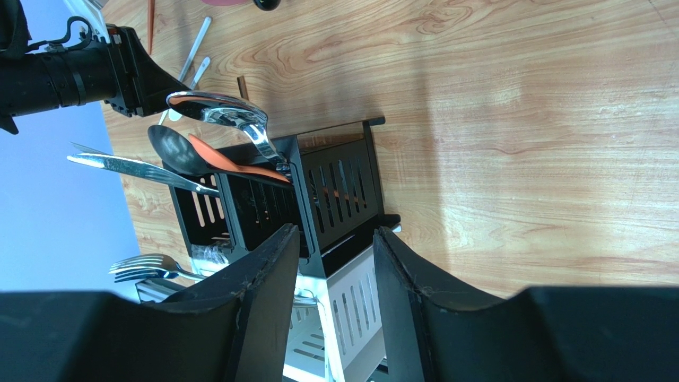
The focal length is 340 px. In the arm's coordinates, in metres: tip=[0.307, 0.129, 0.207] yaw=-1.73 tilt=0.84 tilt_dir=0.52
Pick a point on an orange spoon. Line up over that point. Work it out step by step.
Orange spoon: pixel (213, 157)
Where the gripper would land: (462, 160)
Error right in the picture ≈ -0.130 m
Error up in the picture ≈ 0.015 m
Picture right, in the arm's axes = (cos(yaw), sin(yaw)) = (cos(-1.73), sin(-1.73)) = (-0.159, -0.987)
Picture up, in the arm's axes = (-sin(yaw), cos(yaw)) = (0.987, -0.159)
Move = error right · picture right + error up · picture up = -0.130 · (-0.159, -0.987) + 0.015 · (0.987, -0.159) = (0.035, 0.126) m
Target = tip + move = (0.307, 0.129) + (0.035, 0.126) = (0.342, 0.255) m
Length of the move = √(0.035² + 0.126²) = 0.131 m
Lined up before the move (within 0.02 m)? 0.131 ≥ 0.02, so no
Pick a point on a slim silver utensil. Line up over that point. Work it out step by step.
Slim silver utensil: pixel (121, 165)
Where the gripper would land: (462, 160)
Error right in the picture ≈ -0.256 m
Error up in the picture ≈ -0.003 m
Picture right, in the arm's axes = (cos(yaw), sin(yaw)) = (cos(-1.73), sin(-1.73)) = (-0.159, -0.987)
Picture up, in the arm's axes = (-sin(yaw), cos(yaw)) = (0.987, -0.159)
Move = error right · picture right + error up · picture up = -0.256 · (-0.159, -0.987) + (-0.003) · (0.987, -0.159) = (0.038, 0.253) m
Target = tip + move = (0.307, 0.129) + (0.038, 0.253) = (0.345, 0.382) m
Length of the move = √(0.038² + 0.253²) = 0.256 m
Lined up before the move (within 0.02 m)? 0.256 ≥ 0.02, so no
